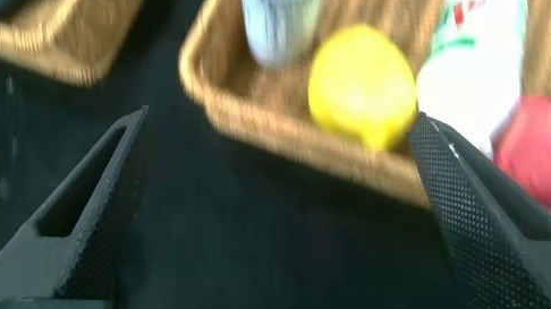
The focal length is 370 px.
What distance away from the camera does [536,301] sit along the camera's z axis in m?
0.08

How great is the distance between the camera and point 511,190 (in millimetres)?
96

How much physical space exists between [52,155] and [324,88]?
22.4cm

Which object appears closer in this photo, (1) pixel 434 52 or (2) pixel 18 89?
(1) pixel 434 52

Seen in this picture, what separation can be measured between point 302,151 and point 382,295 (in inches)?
4.34

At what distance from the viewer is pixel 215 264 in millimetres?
262

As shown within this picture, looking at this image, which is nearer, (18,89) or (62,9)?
(62,9)

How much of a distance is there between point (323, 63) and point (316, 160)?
0.07 meters

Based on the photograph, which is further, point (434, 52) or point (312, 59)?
point (312, 59)

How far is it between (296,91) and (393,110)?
9.2cm

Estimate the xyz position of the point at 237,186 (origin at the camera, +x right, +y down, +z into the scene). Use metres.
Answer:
(-0.028, 0.023, 0.273)

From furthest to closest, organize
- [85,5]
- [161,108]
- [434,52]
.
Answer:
[161,108] → [85,5] → [434,52]

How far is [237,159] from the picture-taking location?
0.28 meters

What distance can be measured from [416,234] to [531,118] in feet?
0.33

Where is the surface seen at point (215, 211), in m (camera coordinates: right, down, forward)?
(-0.044, 0.041, 0.270)

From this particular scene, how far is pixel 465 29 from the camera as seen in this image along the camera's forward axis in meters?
0.21

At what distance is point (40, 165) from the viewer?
0.29m

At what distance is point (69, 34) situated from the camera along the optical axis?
24.9 cm

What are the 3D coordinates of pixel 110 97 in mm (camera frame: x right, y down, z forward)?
(-136, -47, 295)

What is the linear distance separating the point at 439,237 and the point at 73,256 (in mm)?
241

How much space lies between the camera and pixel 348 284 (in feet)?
0.83

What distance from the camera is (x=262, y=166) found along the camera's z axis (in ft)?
0.90

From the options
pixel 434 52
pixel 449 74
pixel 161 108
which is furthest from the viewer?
pixel 161 108
